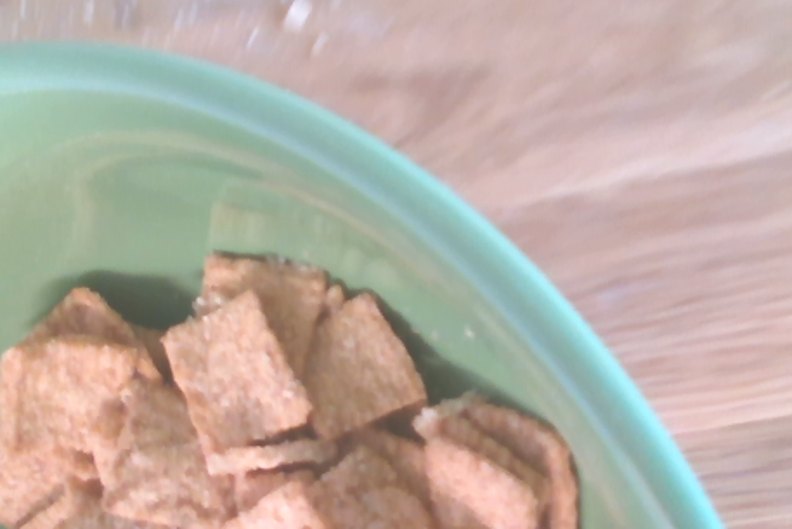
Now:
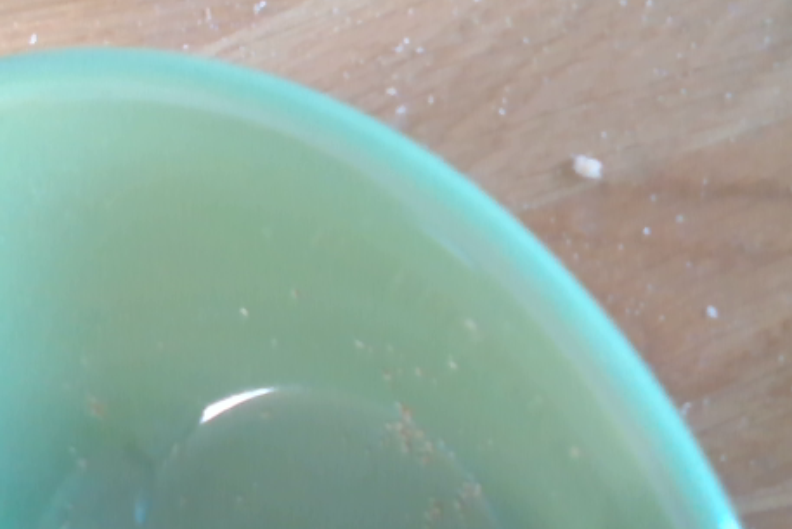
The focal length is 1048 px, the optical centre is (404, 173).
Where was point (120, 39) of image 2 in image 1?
out of view
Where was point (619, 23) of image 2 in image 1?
out of view
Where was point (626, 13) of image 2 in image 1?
out of view
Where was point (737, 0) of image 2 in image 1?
out of view
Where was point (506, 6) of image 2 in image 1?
out of view
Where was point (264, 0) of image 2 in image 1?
out of view
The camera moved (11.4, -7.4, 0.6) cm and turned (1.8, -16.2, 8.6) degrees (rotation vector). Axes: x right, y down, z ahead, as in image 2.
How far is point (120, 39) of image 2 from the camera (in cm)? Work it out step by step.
Match in image 1: out of view, so can't triangulate
Estimated depth ≈ 20.4 cm
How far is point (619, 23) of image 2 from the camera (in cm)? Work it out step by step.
Match in image 1: out of view, so can't triangulate
Estimated depth ≈ 17.0 cm
